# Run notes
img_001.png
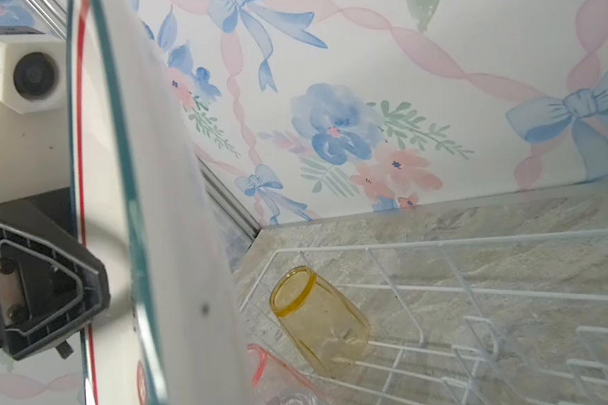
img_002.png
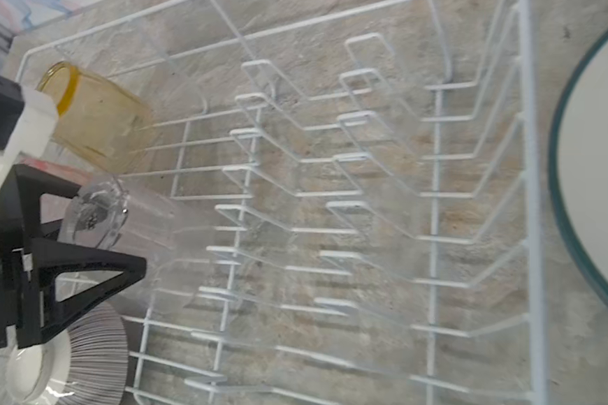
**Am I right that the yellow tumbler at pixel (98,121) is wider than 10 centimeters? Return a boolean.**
false

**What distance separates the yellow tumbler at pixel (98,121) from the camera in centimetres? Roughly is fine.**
43

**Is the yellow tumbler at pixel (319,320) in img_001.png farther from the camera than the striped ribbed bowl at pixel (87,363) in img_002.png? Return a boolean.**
true

